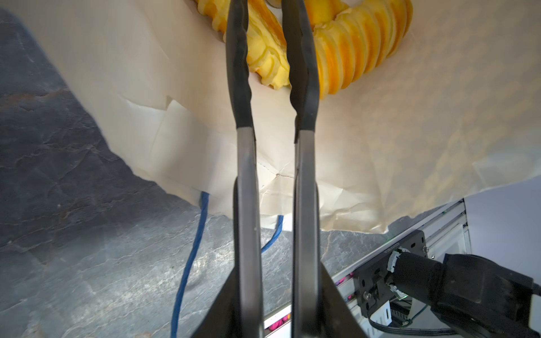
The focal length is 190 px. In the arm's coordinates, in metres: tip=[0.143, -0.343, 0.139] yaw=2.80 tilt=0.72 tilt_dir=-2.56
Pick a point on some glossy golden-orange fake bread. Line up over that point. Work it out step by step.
Glossy golden-orange fake bread: at (351, 53)
Where the gripper would land: (216, 227)
Gap right in the image ≈ 0.105 m
Gap up in the image ≈ 0.161 m
Image right, in the arm's axes = (cos(yaw), sin(yaw)) = (cos(2.80), sin(2.80)) = (-0.942, 0.335)
Image up, in the arm's axes = (-sin(yaw), cos(yaw)) = (-0.335, -0.942)
Move = gap right * image right + gap up * image up = 0.105 * (-0.942, 0.335) + 0.161 * (-0.335, -0.942) = (-0.153, -0.116) m
Goal = tip + move = (0.143, -0.343) + (-0.153, -0.116) = (-0.010, -0.459) m
Length of the move = sqrt((-0.153)^2 + (-0.116)^2) = 0.192 m
Lined up before moving (within 0.02 m)? 0.192 >= 0.02, so no
